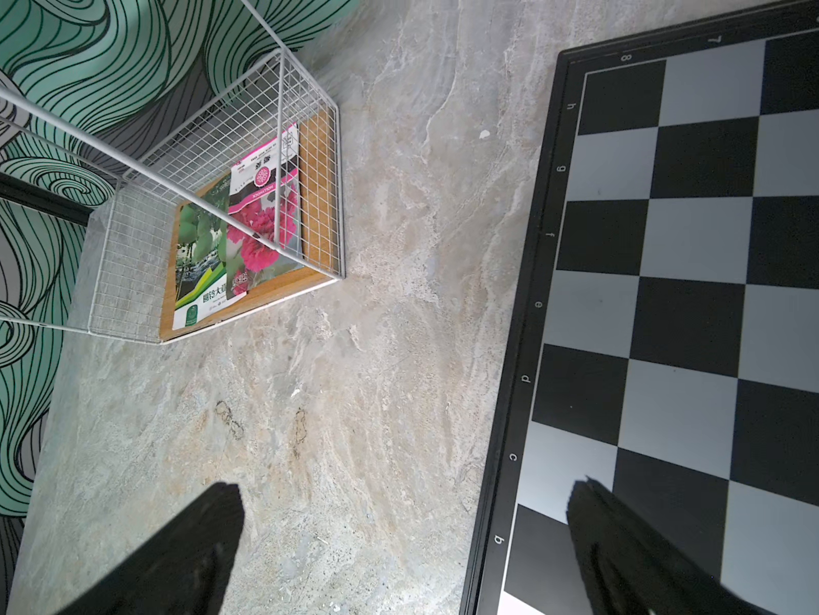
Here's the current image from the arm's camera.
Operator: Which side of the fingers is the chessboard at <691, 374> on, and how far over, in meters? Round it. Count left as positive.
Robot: -0.13
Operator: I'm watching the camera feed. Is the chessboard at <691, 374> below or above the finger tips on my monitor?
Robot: above
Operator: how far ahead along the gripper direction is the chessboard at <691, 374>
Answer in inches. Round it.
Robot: 3
